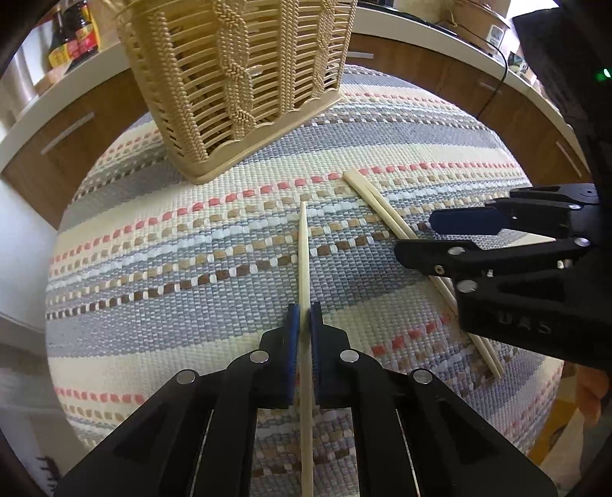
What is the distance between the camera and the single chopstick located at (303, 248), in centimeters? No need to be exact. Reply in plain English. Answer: The distance from the camera to the single chopstick located at (303, 248) is 14 cm.
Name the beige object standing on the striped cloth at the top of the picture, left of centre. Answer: a woven basket
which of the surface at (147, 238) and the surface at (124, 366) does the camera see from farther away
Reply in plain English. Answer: Comparing how far the surface at (147, 238) and the surface at (124, 366) are from the camera, the farther is the surface at (147, 238).
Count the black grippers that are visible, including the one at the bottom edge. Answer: two
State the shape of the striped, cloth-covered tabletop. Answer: round
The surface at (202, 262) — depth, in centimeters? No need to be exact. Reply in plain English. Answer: From where the picture was taken, the surface at (202, 262) is about 14 cm away.
